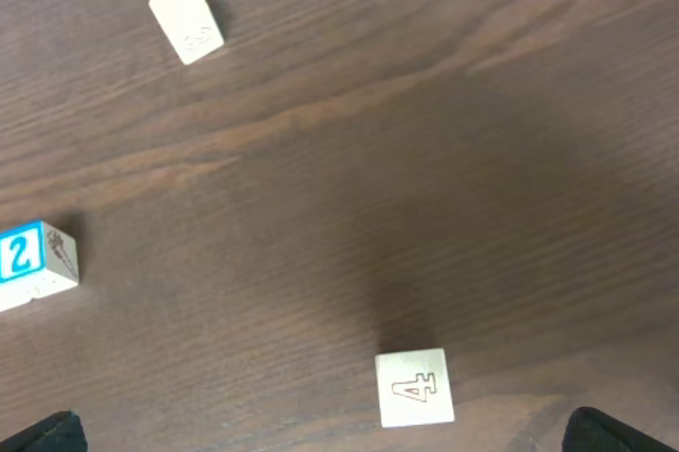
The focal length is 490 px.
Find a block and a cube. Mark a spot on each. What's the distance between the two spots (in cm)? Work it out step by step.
Block: pixel (410, 371), depth ≈ 20.7 cm
Cube: pixel (14, 266), depth ≈ 25.5 cm
Offset in the image plane ≈ 20.3 cm
Depth offset = 25.5 - 20.7 = 4.8 cm
Straight-line distance = √(offset in the image plane² + depth offset²) = √(20.3² + 4.8²) = 20.9 cm
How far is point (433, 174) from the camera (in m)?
0.27
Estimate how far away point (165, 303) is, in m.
0.27
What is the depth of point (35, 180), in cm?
30.7
